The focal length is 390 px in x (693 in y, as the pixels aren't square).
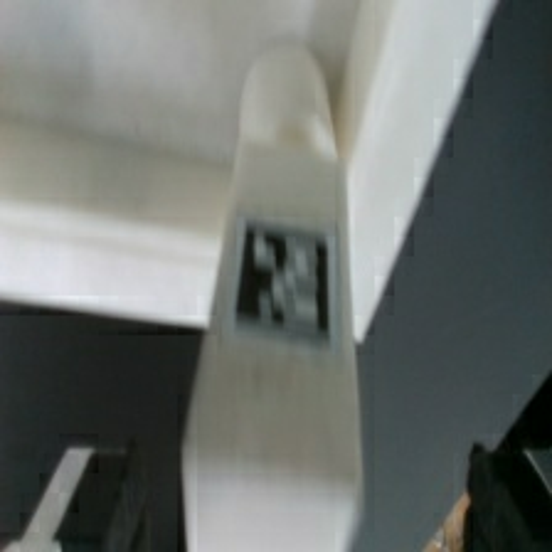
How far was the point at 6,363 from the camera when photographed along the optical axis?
0.668 feet

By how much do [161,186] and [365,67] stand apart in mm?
76

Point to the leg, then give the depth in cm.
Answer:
(277,395), 8.0 cm

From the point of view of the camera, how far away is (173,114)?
0.142m

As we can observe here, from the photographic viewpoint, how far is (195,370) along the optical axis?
0.718 ft

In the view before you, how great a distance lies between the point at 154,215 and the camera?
138mm

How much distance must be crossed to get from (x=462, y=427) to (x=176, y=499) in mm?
204

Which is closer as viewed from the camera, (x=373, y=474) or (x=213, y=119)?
(x=213, y=119)

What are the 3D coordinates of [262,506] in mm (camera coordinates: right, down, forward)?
(-3, 26, 76)

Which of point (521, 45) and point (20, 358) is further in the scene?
point (20, 358)

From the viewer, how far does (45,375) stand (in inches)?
8.29

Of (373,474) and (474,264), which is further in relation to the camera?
(373,474)

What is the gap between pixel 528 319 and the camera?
0.222 meters

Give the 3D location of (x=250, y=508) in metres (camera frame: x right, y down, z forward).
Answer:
(-0.006, 0.026, 0.077)

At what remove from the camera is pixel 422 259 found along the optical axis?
193 millimetres

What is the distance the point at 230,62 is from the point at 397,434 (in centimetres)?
19.5

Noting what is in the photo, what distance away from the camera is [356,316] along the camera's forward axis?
0.160 m

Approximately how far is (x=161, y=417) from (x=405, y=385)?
150 millimetres
